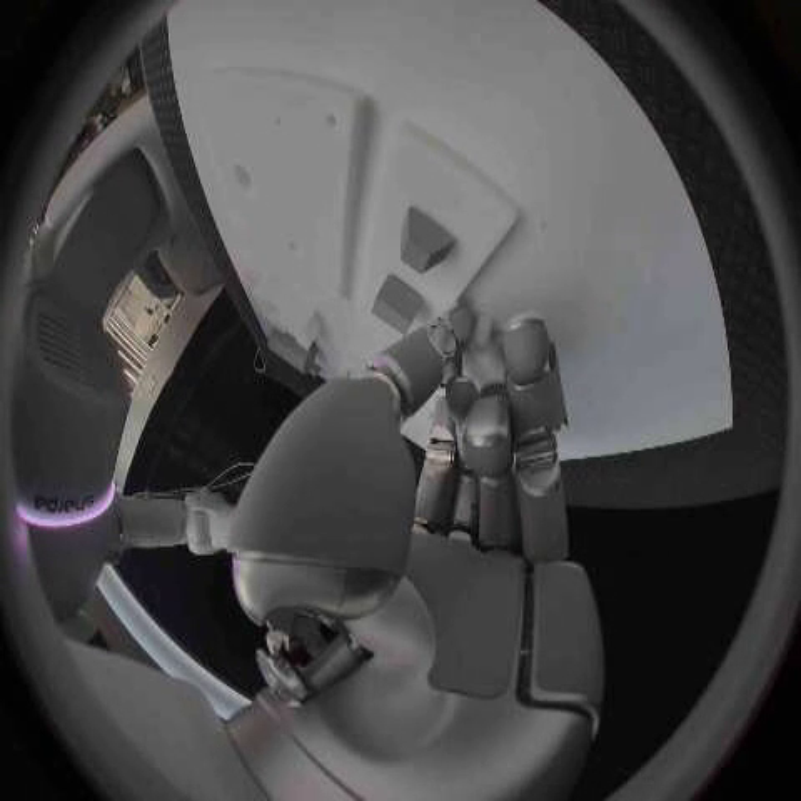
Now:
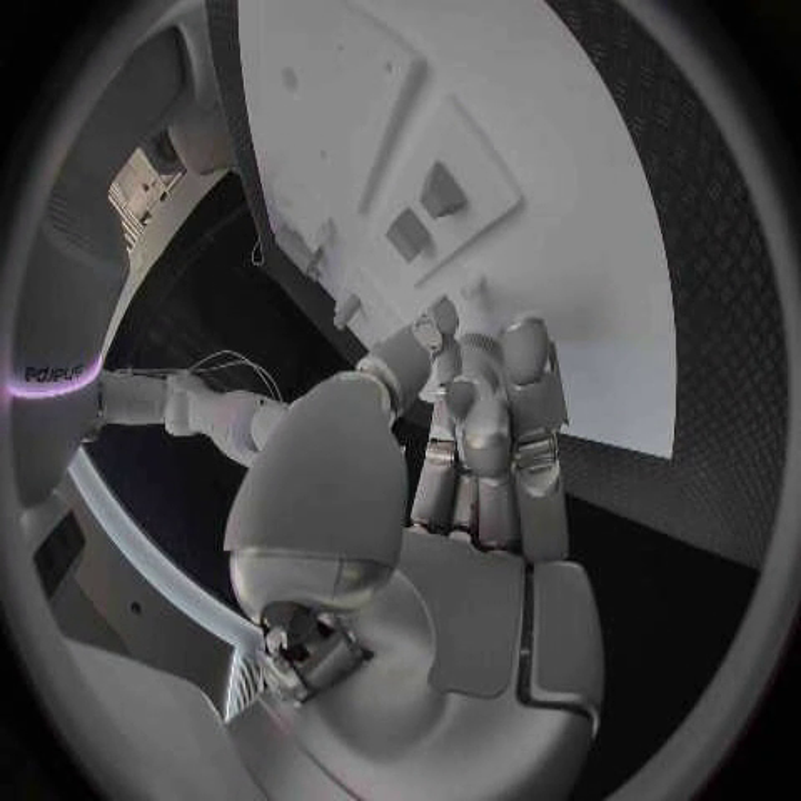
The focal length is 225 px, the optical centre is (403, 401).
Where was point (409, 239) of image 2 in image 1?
[399, 309]
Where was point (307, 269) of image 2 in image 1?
[305, 367]
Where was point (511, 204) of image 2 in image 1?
[508, 225]
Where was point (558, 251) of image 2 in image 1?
[570, 258]
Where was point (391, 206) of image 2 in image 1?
[372, 278]
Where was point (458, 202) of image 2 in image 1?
[445, 246]
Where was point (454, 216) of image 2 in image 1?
[444, 263]
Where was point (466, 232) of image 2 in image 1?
[461, 278]
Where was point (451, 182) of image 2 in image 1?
[432, 225]
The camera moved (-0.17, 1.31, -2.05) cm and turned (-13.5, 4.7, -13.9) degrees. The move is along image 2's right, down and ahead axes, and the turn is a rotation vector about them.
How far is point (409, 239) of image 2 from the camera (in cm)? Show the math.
Match in image 1: (399, 309)
Lens distortion: too large to triangulate
Depth by eye ≈ 11.9 cm
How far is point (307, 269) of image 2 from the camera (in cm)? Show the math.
Match in image 1: (305, 367)
Lens distortion: too large to triangulate
Depth by eye ≈ 25.9 cm
